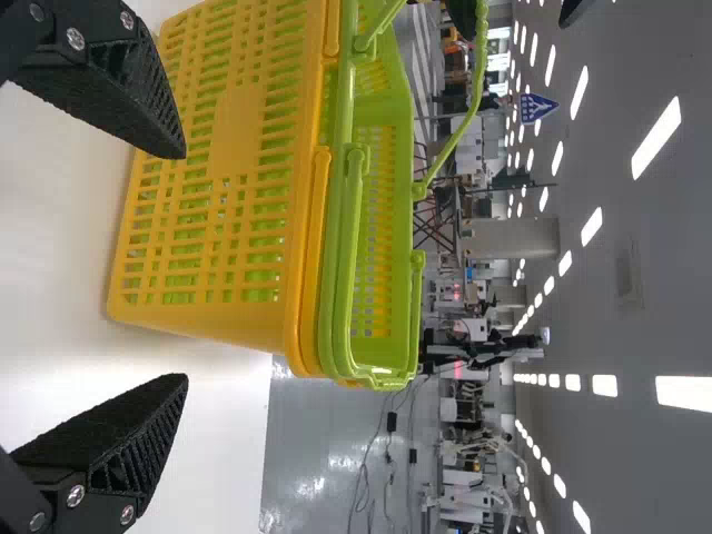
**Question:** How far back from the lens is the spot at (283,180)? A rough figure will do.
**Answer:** 29 cm.

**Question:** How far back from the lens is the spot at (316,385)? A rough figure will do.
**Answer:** 270 cm.

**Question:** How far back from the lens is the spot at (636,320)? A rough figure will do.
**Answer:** 480 cm.

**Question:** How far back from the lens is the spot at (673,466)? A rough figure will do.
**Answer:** 407 cm.

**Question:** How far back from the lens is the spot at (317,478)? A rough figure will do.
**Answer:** 266 cm.

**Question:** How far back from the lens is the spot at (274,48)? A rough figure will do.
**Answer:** 33 cm.

